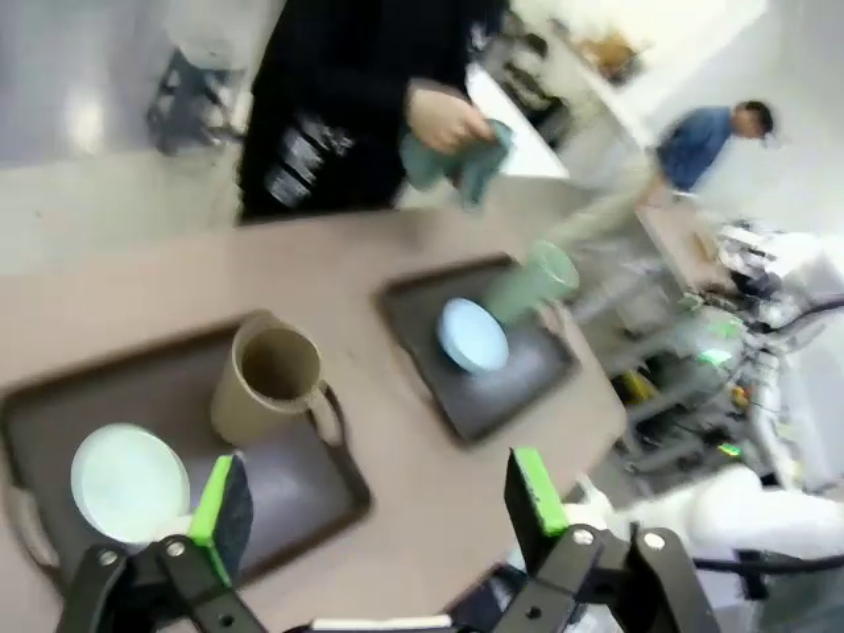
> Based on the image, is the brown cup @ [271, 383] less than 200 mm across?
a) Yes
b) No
a)
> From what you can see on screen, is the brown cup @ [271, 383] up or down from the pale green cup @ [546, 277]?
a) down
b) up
a)
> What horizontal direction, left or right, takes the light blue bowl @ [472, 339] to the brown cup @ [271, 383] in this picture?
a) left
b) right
a)
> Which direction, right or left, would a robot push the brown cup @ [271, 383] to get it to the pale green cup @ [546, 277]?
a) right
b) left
a)
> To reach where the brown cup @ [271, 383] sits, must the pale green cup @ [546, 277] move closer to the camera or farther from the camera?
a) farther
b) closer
b)
